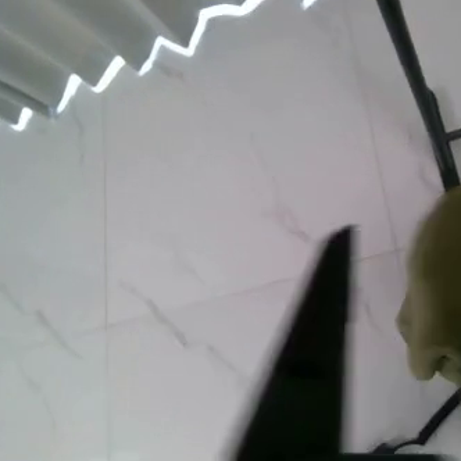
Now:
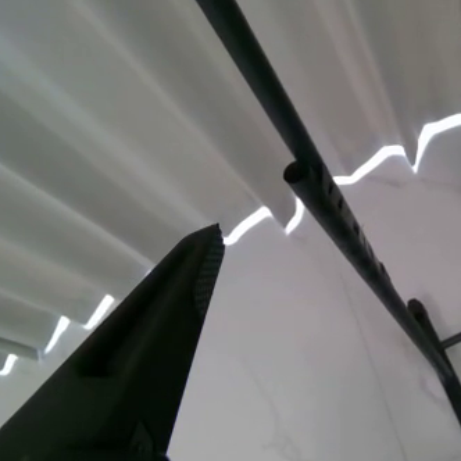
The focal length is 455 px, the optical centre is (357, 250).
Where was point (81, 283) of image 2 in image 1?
[90, 39]
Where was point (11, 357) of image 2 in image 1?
[26, 111]
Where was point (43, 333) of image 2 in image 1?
[54, 90]
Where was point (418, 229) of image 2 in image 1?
[446, 18]
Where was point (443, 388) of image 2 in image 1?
[441, 177]
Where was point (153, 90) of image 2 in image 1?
out of view
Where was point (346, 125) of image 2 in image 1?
out of view
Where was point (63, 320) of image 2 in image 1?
[73, 78]
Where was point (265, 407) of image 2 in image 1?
[269, 180]
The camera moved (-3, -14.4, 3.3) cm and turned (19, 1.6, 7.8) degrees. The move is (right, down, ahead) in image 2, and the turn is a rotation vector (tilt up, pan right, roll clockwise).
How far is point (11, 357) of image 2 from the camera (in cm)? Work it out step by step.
In image 1: (26, 111)
Lens distortion: too large to triangulate
Depth ≈ 138.7 cm
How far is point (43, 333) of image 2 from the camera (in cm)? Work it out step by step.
In image 1: (54, 90)
Lens distortion: too large to triangulate
Depth ≈ 137.0 cm
